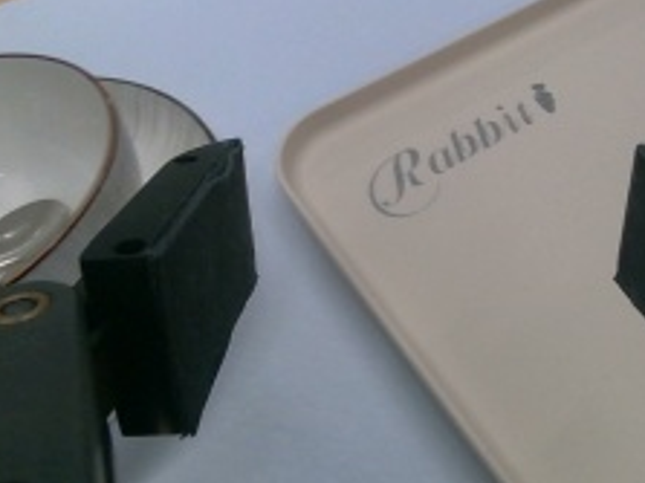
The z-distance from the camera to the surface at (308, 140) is 28 centimetres.
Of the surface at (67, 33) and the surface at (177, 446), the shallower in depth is the surface at (177, 446).
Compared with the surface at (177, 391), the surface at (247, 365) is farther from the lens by 14 centimetres.
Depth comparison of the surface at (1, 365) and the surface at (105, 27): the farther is the surface at (105, 27).
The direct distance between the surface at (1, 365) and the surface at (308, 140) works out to 22 centimetres.
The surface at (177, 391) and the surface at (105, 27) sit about 33 centimetres from each other.
